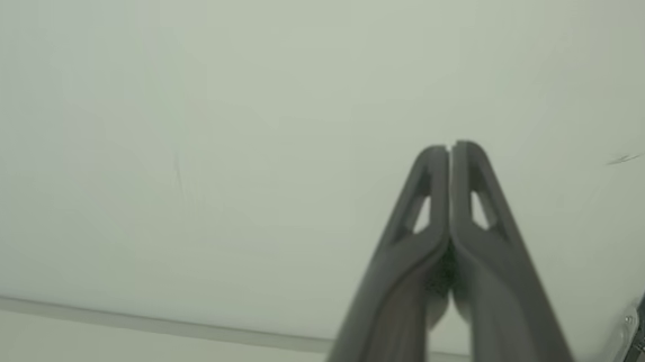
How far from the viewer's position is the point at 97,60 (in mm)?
831

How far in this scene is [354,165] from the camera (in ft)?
2.883

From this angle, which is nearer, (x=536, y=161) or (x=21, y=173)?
(x=536, y=161)

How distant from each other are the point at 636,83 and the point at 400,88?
0.338m

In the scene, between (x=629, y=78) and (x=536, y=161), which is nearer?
(x=629, y=78)

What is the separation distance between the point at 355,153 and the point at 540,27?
33.3 centimetres

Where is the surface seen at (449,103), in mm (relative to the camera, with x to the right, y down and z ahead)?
(183, -112, 790)

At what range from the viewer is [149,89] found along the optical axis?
2.786 ft

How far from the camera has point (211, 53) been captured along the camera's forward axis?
2.624 feet

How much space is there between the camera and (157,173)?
93.5 centimetres

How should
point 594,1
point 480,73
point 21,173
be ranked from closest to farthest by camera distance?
1. point 594,1
2. point 480,73
3. point 21,173

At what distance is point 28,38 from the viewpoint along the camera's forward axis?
827mm

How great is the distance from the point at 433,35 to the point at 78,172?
60.3 centimetres

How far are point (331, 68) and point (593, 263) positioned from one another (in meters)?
0.566

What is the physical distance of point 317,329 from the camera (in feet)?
3.637

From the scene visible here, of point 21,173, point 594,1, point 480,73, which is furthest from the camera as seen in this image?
point 21,173

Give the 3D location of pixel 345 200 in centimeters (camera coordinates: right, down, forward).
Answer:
(3.7, 3.2, 92.2)

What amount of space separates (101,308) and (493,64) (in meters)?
0.848

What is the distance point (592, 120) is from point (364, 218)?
0.396 metres

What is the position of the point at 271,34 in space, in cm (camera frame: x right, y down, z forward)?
(-6.8, -20.0, 77.0)

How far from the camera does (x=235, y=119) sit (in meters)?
0.860

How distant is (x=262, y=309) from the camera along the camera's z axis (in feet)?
3.592
